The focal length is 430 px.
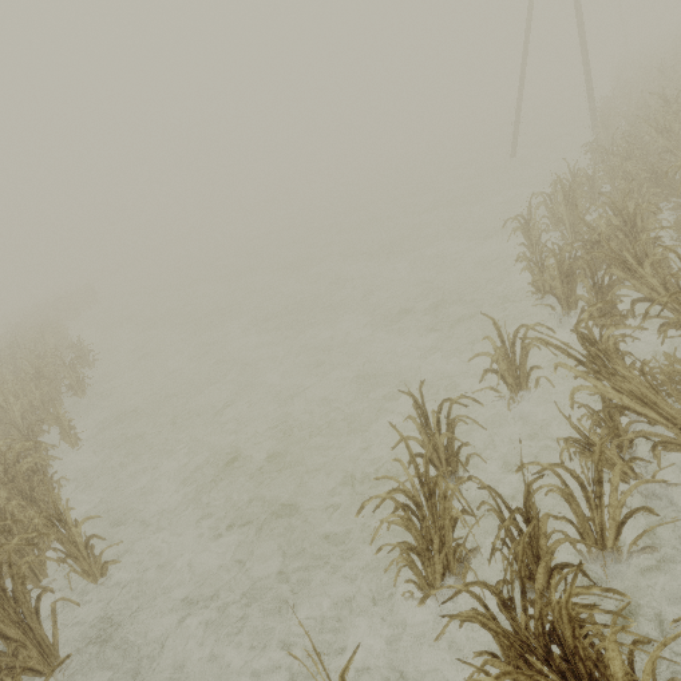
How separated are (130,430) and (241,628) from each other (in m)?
6.87

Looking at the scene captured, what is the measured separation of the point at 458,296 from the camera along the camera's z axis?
35.6 feet

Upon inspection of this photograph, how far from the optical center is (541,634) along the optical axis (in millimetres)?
2332

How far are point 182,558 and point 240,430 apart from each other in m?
3.14

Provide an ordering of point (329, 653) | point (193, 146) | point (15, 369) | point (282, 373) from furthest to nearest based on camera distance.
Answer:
point (193, 146), point (15, 369), point (282, 373), point (329, 653)

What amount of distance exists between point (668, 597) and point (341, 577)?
289 centimetres

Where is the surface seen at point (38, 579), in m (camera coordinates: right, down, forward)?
(-4.09, 3.24, 5.45)

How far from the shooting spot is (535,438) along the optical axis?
571cm

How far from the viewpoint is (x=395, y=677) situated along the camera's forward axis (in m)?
3.63

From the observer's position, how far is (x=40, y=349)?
15741 millimetres

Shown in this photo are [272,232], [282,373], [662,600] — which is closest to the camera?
[662,600]

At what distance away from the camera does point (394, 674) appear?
144 inches

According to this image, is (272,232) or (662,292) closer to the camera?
(662,292)

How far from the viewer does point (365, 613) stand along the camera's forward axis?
423cm

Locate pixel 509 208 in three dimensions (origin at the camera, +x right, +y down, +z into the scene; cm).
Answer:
(631, -499, 1677)

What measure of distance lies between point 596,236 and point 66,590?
30.9 feet

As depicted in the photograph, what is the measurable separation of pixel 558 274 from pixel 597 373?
312cm

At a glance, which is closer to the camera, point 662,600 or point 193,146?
point 662,600

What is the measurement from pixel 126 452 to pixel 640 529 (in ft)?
28.8

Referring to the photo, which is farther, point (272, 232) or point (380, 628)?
point (272, 232)

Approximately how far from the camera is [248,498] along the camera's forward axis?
21.0 feet

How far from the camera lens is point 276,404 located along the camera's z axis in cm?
904

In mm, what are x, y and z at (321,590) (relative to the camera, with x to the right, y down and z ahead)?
(-215, 2727, 4591)
